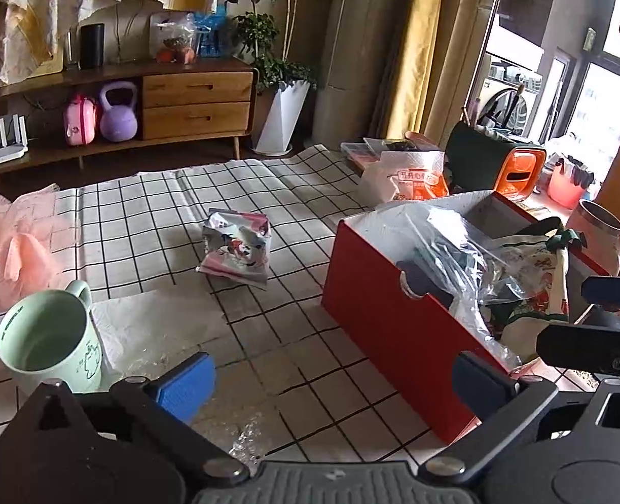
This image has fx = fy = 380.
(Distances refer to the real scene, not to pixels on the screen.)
**Question:** How far is the spot at pixel <548, 234> located from the spot at pixel <58, 254>?
**Answer:** Approximately 63.2 centimeters.

**Question:** Out of the spot at pixel <51, 199> and the spot at pixel <548, 234>, which is closer in?
**Answer:** Going with the spot at pixel <548, 234>.

**Question:** how far apart the spot at pixel <558, 101> and the spot at pixel <262, 339>
**Answer:** Straight line: 307.9 centimeters.

**Question:** Looking at this photo, what's the depth of the spot at pixel <130, 27>?
**Answer:** About 146.9 centimeters from the camera.

**Question:** Is the spot at pixel <58, 254> more in the foreground than the spot at pixel <558, 101>? Answer yes or no.
**Answer:** Yes

**Question:** From this vantage point, how far off is the spot at pixel <612, 132>?
**Answer:** Looks like 213.2 centimeters.

**Question:** Quick sanity check: the spot at pixel <262, 339> more than 80 centimeters out from the camera? Answer yes or no.
**Answer:** No

**Question:** Can you measure the spot at pixel <130, 27> to the spot at pixel <51, 199>?
**Answer:** Estimated: 147.8 centimeters.

